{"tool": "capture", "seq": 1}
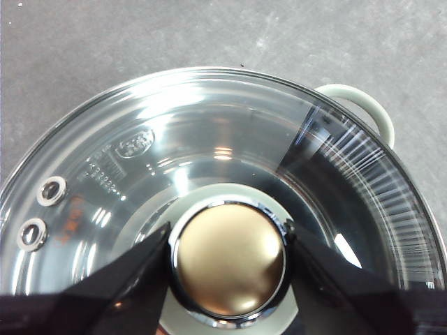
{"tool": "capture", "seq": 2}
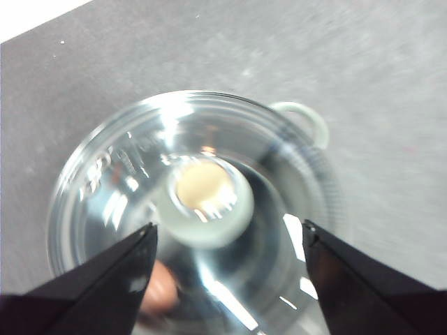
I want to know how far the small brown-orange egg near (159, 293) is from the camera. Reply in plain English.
Maybe 11.9 inches.
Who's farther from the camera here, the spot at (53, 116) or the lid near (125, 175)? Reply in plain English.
The farther one is the spot at (53, 116).
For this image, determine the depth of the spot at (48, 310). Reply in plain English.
2.6 inches or so.
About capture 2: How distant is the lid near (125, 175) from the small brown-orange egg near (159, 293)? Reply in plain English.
Just about 4.6 inches.
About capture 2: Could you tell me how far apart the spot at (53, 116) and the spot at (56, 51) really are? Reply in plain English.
I get 4.7 inches.
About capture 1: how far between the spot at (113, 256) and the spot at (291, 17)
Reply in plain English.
About 14.1 inches, straight-line.
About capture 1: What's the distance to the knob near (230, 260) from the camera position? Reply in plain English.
The camera is 4.2 inches from the knob near (230, 260).
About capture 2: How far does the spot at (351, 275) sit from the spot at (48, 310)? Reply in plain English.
Looks like 3.0 inches.
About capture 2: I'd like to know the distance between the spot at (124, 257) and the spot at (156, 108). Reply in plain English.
Approximately 8.8 inches.
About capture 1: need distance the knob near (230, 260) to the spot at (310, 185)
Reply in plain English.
Approximately 4.2 inches.
